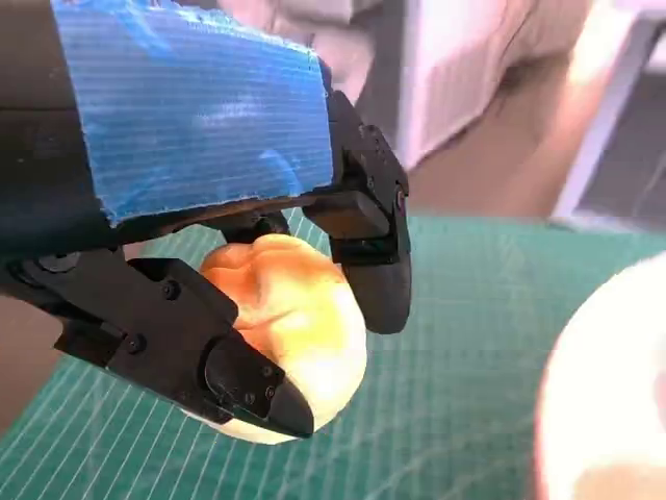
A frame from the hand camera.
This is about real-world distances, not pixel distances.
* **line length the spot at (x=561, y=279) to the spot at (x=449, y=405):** 0.123 m
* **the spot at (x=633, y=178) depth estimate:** 1.195 m
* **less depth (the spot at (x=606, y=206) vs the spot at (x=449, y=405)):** The spot at (x=449, y=405)
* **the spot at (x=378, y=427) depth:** 0.197 m
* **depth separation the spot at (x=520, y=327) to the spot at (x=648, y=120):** 0.839 m
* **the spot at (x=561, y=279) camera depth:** 0.263 m
